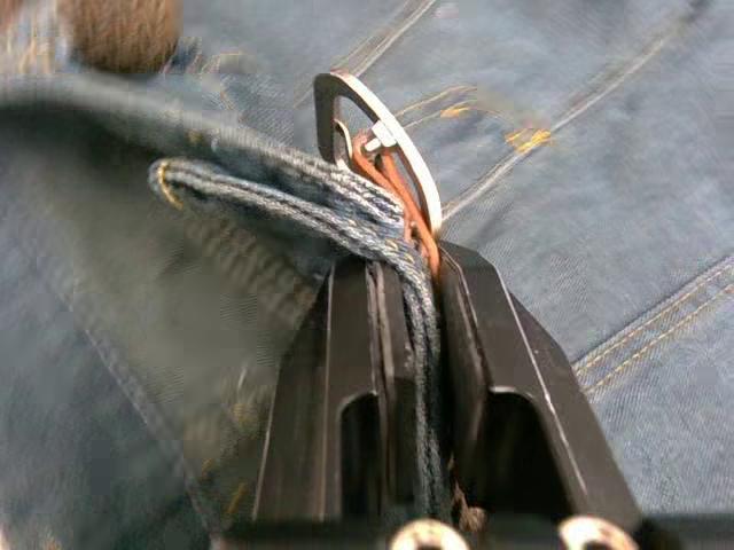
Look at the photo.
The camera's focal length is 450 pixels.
[request] What is the Euclidean distance between pixel (76, 429) and the silver rectangular buckle at pixel (385, 143)?
[1] 7.0 cm
[2] 11.6 cm
[reply] [2] 11.6 cm
[request] What is the Euclidean distance between pixel (315, 22) and pixel (162, 397)?
[1] 19.4 cm
[2] 31.6 cm
[reply] [1] 19.4 cm
[request] What is the Euclidean distance between pixel (676, 450) and pixel (526, 371)?
[1] 11.5 cm
[2] 7.8 cm
[3] 17.0 cm
[4] 25.1 cm
[reply] [1] 11.5 cm
[request] What is the Euclidean distance between pixel (299, 383) and pixel (666, 158)?
[1] 4.8 cm
[2] 10.0 cm
[3] 20.7 cm
[reply] [3] 20.7 cm
[request] Give me the range from the camera to the silver rectangular buckle at pixel (385, 143).
[1] 15.6 cm
[2] 4.9 cm
[3] 8.7 cm
[reply] [3] 8.7 cm
[request] Estimate depth: pixel (299, 383).
[1] 12.0 cm
[2] 6.2 cm
[reply] [2] 6.2 cm
[request] Determine the additional camera distance of pixel (315, 22) over pixel (666, 158).
[1] 1.5 cm
[2] 14.5 cm
[3] 3.2 cm
[4] 6.8 cm
[reply] [3] 3.2 cm
[request] Is the camera more than 5.5 cm away from pixel (76, 429)?
[1] Yes
[2] No
[reply] [1] Yes
